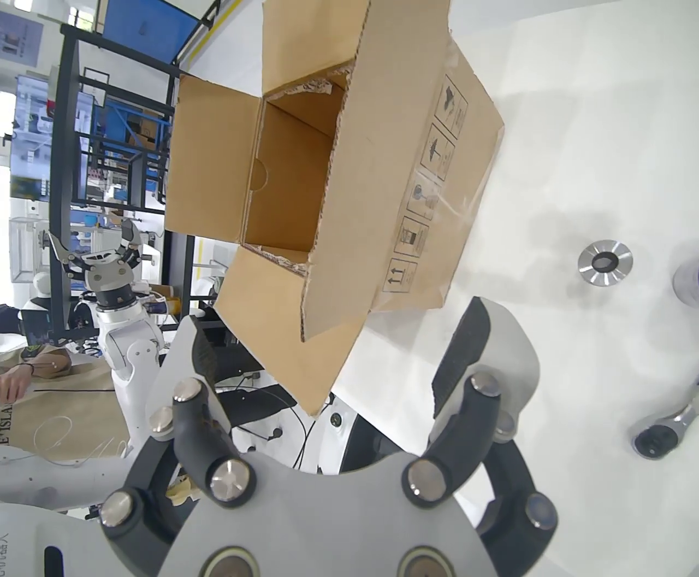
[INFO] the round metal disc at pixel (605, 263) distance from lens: 20cm
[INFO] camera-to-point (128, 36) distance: 272cm
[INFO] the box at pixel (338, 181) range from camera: 13cm
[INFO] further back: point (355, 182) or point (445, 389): point (355, 182)
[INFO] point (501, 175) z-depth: 30cm
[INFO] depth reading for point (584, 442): 25cm
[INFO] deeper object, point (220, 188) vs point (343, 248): point (220, 188)
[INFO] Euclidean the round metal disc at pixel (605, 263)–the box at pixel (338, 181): 24cm
